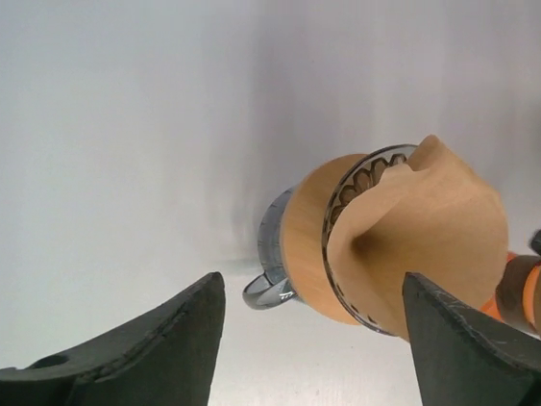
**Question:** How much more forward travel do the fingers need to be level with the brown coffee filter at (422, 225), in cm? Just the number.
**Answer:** 9.1

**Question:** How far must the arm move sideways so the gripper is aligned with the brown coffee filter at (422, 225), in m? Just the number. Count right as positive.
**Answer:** 0.069

